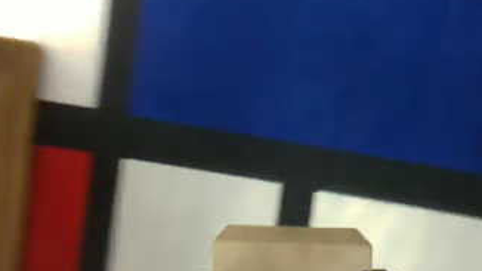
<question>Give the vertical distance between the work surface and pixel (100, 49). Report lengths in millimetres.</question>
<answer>It's 0 millimetres up.</answer>
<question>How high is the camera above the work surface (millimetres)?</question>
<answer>The camera is at 392 millimetres.</answer>
